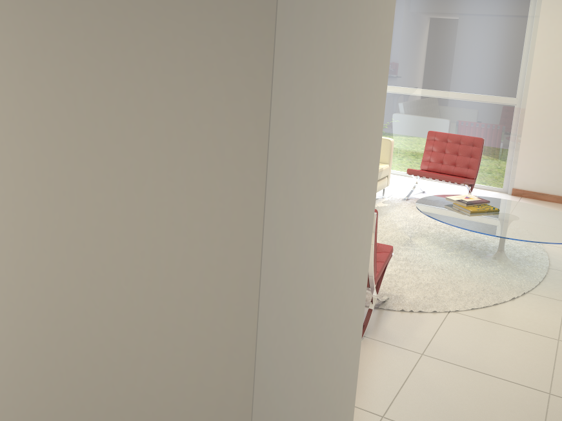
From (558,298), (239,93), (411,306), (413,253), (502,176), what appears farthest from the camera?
(502,176)

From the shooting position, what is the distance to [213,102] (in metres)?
1.39

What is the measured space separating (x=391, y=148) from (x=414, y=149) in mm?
1521

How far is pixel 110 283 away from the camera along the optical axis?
67.0 inches

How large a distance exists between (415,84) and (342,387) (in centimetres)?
645

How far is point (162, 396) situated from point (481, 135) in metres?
6.85

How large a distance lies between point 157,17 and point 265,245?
635mm

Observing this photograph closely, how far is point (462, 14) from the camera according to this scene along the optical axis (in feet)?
24.2

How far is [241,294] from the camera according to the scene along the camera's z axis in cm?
147

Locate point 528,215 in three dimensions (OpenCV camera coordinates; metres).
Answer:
(2.20, 0.05, 5.06)

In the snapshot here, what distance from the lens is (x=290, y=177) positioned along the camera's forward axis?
1465 millimetres

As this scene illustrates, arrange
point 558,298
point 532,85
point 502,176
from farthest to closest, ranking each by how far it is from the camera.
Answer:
1. point 502,176
2. point 532,85
3. point 558,298

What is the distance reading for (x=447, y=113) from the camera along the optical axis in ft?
25.5

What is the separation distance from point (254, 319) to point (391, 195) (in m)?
5.84

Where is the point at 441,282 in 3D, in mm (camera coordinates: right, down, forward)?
(1253, 558, 4503)

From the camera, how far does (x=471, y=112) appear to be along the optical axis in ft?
25.0

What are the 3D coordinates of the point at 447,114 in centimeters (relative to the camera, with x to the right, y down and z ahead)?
(230, -133, 778)

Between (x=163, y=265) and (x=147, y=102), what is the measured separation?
0.44 m

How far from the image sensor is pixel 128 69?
1.50 metres

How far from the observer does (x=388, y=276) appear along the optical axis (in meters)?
4.54

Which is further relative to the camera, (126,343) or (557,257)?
(557,257)

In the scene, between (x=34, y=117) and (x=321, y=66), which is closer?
(x=321, y=66)

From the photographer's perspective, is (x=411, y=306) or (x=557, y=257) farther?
(x=557, y=257)
